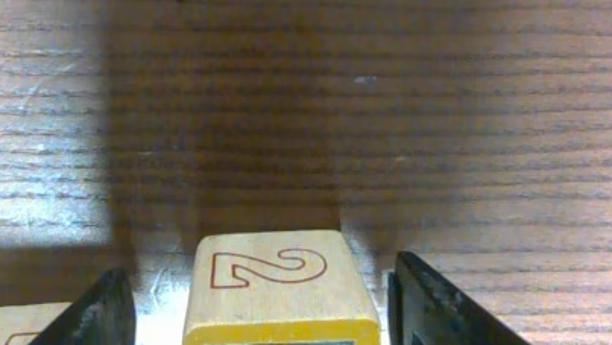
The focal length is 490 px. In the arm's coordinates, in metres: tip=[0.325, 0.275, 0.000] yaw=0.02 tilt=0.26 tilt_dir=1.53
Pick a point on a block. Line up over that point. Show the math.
Block: at (283, 318)
Going straight down, the gripper lands at: (249, 306)
Error right in the image ≈ 0.005 m
Error up in the image ≈ 0.009 m (as if seen from straight overhead; perspective puts the point's pixel below the landing spot)
Image right, in the arm's axes = (cos(yaw), sin(yaw)) = (cos(0.02), sin(0.02)) = (1.000, 0.020)
Image up, in the arm's axes = (-sin(yaw), cos(yaw)) = (-0.020, 1.000)
Move = error right × image right + error up × image up = 0.005 × (1.000, 0.020) + 0.009 × (-0.020, 1.000) = (0.005, 0.009) m
Target = tip + move = (0.325, 0.275) + (0.005, 0.009) = (0.330, 0.284) m
Length of the move = √(0.005² + 0.009²) = 0.010 m
Already lined up (within 0.02 m)? 0.010 < 0.02, so yes
